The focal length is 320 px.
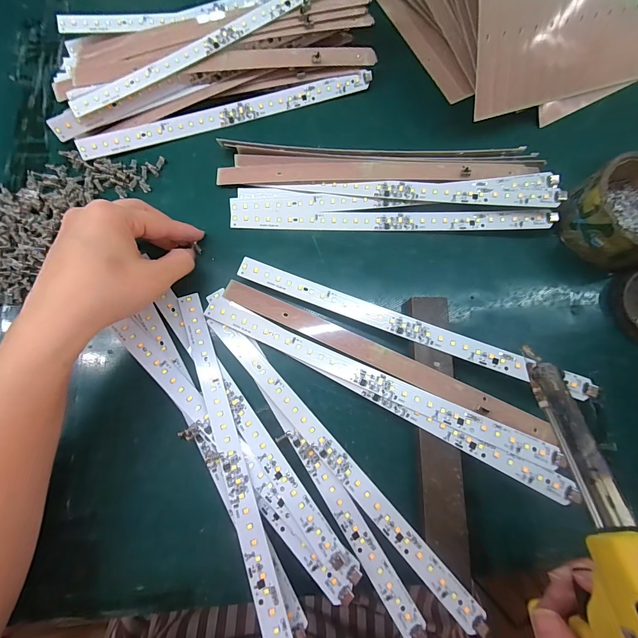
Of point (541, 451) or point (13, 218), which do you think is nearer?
point (541, 451)

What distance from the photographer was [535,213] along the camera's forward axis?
280mm

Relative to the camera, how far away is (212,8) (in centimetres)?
31.7

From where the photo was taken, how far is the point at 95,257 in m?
0.195

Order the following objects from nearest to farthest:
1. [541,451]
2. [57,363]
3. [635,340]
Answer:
[57,363]
[541,451]
[635,340]

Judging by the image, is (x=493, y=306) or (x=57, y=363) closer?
(x=57, y=363)

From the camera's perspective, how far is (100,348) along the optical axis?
257 millimetres

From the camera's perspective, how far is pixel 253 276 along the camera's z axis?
10.39 inches

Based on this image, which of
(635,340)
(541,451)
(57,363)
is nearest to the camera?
(57,363)

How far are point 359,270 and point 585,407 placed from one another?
0.218 meters

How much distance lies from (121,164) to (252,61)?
156 millimetres

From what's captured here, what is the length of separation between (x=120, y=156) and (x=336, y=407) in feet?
0.985

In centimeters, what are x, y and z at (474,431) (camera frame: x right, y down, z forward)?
(11.4, 8.3, 23.1)

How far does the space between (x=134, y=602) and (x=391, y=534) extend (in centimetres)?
18.7

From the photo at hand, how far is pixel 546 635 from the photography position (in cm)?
16.7

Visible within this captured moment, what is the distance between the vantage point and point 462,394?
243 millimetres

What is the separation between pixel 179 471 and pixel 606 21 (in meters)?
0.529

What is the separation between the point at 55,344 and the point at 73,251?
5.8 centimetres

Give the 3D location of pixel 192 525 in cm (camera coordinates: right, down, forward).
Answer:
(-9.3, 15.2, 23.0)

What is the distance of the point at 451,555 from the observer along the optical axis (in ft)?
0.717

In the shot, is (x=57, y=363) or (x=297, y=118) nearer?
(x=57, y=363)

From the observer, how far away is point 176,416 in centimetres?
24.6

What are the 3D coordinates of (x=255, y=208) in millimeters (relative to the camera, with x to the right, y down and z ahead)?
(-58, -101, 287)
